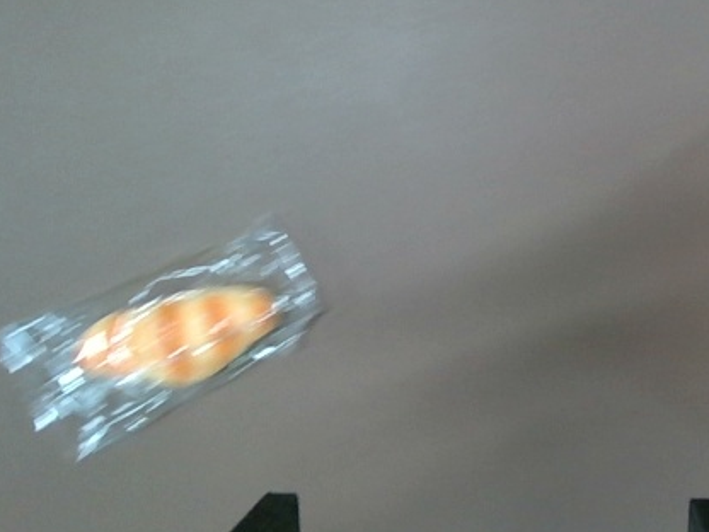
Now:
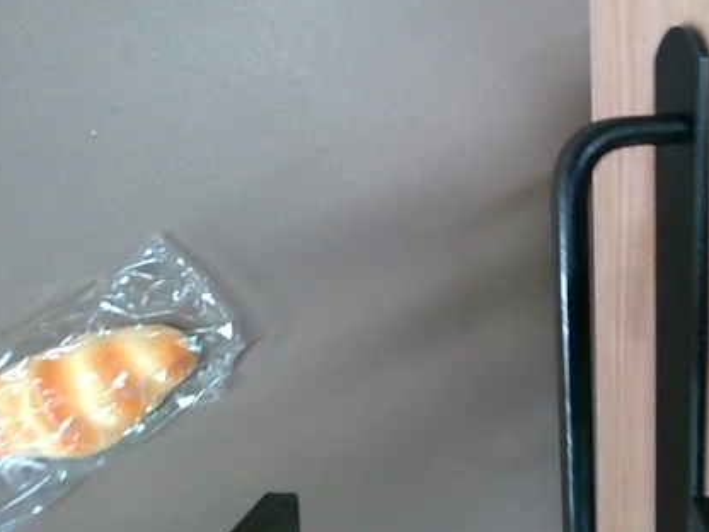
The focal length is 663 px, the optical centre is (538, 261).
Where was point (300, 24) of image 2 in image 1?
[392, 65]
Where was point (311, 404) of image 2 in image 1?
[361, 369]
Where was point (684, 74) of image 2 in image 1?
moved
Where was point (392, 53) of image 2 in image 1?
[459, 92]
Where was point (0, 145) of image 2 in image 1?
[161, 137]
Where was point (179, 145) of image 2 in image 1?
[289, 148]
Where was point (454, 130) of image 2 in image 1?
[501, 156]
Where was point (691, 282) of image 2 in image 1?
moved
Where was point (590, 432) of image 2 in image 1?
moved
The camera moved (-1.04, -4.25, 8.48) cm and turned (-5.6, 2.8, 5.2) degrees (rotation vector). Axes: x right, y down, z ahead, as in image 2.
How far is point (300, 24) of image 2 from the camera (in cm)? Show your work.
In image 1: (392, 65)
Lens distortion: small
Without the rotation = (392, 65) rotated by (5.6, -2.8, -5.2) degrees = (331, 6)
Disparity in x = 331 - 300 = 31 px
Pixels from centre = 331 - 538 = -207 px
Depth = (focal length · move right - pixels from centre · move ahead) / disparity = (663 · (-1.04) - (-207) · 8.48) / 31 = (-689.52 - (-1755.36)) / 31 = 1065.84 / 31 = 34.4 cm
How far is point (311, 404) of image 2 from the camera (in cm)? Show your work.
In image 1: (361, 369)
Lens distortion: small
Without the rotation = (361, 369) rotated by (5.6, -2.8, -5.2) degrees = (336, 321)
Disparity in y = 321 - 404 = -83 px
Pixels from centre = 321 - 261 = 60 px
Depth = (focal length · move down - pixels from centre · move ahead) / disparity = (663 · (-4.25) - 60 · 8.48) / (-83) = (-2817.75 - 508.8) / (-83) = -3326.55 / (-83) = 40.1 cm
